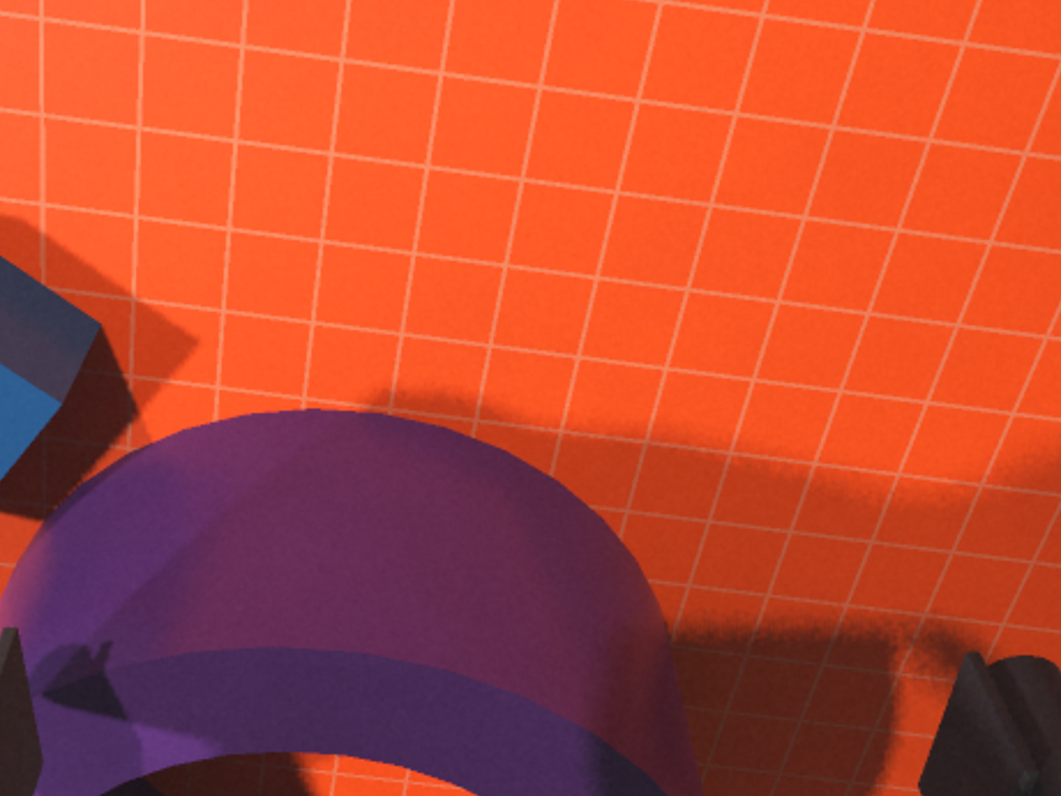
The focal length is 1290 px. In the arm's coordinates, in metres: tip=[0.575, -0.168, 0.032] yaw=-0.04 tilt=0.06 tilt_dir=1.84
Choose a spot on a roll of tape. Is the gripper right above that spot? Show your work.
Roll of tape: pixel (349, 649)
Spot straight below the gripper: (472, 407)
Offset right in the image ≈ -0.015 m
Offset up in the image ≈ -0.002 m
Image right, in the arm's axes = (cos(yaw), sin(yaw)) = (cos(-0.04), sin(-0.04)) = (0.999, -0.040)
Image up, in the arm's axes = (-sin(yaw), cos(yaw)) = (0.040, 0.999)
Move = offset right × image right + offset up × image up = -0.015 × (0.999, -0.040) + (-0.002) × (0.040, 0.999) = (-0.015, -0.001) m
New position = tip + move = (0.575, -0.168) + (-0.015, -0.001) = (0.560, -0.169) m
Distance to move = √((-0.015)² + (-0.001)²) = 0.015 m
Lined up (within 0.02 m)? 0.015 < 0.02, so yes
